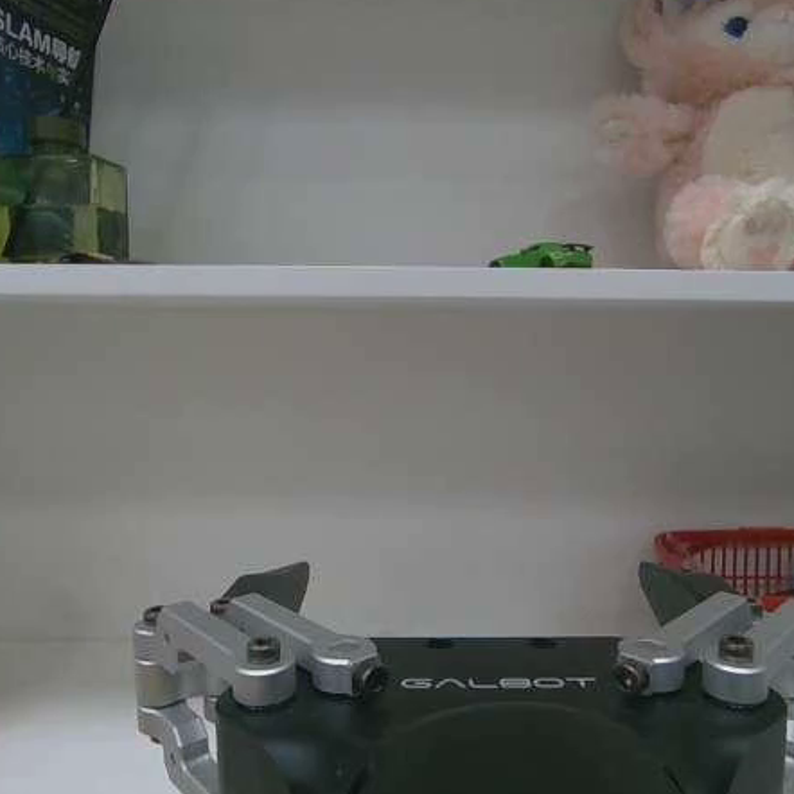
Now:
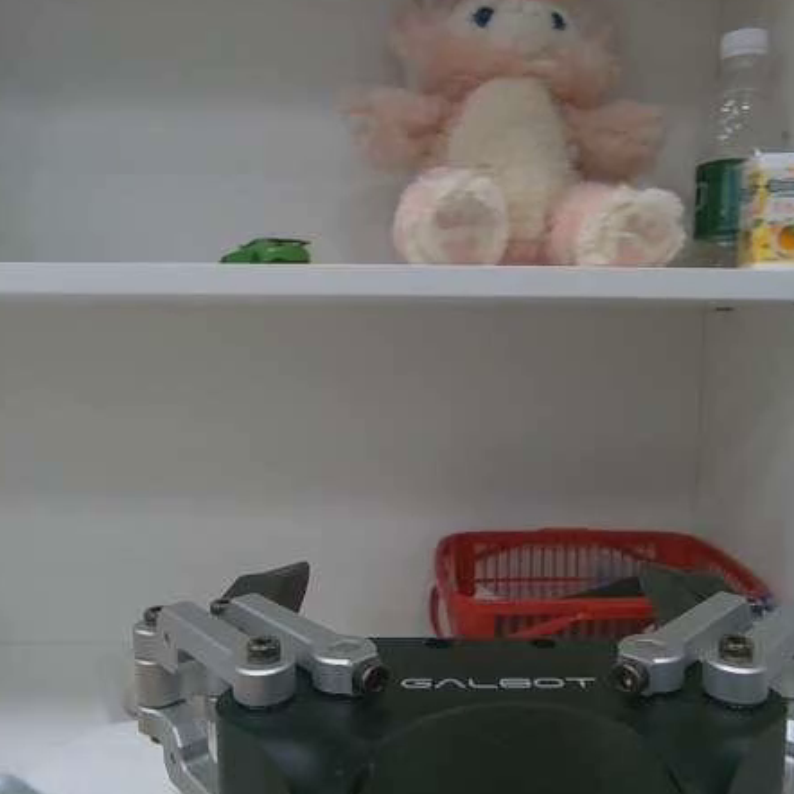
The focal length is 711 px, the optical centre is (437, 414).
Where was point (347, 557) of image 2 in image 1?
[550, 556]
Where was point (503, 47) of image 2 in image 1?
[761, 57]
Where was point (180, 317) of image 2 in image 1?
[395, 319]
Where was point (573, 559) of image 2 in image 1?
[775, 558]
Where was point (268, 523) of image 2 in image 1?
[474, 523]
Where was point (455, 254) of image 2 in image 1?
[756, 259]
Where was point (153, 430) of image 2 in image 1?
[365, 430]
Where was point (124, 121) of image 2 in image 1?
[347, 125]
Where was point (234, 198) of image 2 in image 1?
[452, 202]
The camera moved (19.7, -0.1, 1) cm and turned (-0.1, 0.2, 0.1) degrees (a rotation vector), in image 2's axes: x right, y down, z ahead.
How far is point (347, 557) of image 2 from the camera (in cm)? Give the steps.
In image 1: (550, 556)
Lens distortion: small
With the camera's turn undone = (550, 556) rotated by (0.1, -0.2, -0.1) degrees = (548, 554)
Disparity in x = 548 − 347 = 201 px
Pixels from centre = 548 − 437 = 111 px
Depth = (focal length × move right − pixels from centre × move ahead) ÷ disparity = (711 × 19.7 − 111 × 1) ÷ 201 = (14006.7 − 111) ÷ 201 = 13895.7 ÷ 201 = 69.1 cm
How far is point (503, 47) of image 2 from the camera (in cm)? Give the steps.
In image 1: (761, 57)
Lens distortion: small
With the camera's turn undone = (761, 57) rotated by (0.1, -0.2, -0.1) degrees = (758, 55)
Disparity in x = 758 − 503 = 255 px
Pixels from centre = 758 − 437 = 321 px
Depth = (focal length × move right − pixels from centre × move ahead) ÷ disparity = (711 × 19.7 − 321 × 1) ÷ 255 = (14006.7 − 321) ÷ 255 = 13685.7 ÷ 255 = 53.7 cm
